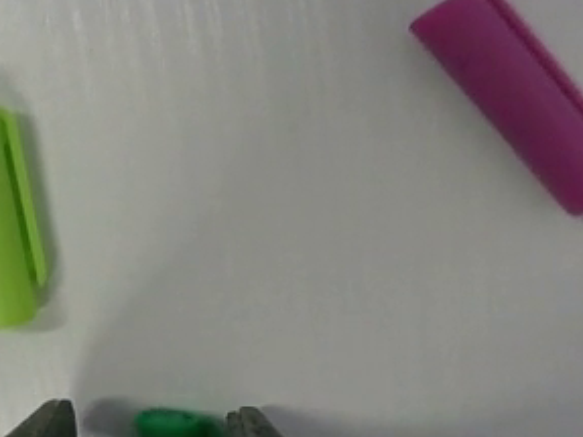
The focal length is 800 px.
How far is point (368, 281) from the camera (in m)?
0.14
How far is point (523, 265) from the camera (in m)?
0.14
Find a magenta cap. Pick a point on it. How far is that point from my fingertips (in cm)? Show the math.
Where the fingertips would meet: pixel (165, 413), depth ≈ 14.9 cm
Magenta cap: pixel (476, 35), depth ≈ 12.4 cm
Forward = object depth − fingertip depth = 12.4 − 14.9 = -2.5 cm
Right of the fingertips ≈ 4.9 cm
Down from the fingertips ≈ -6.2 cm
Total distance = √(forward² + right² + down²) = √((-2.5)² + 4.9² + (-6.2)²) = 8.3 cm
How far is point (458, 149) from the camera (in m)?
0.14
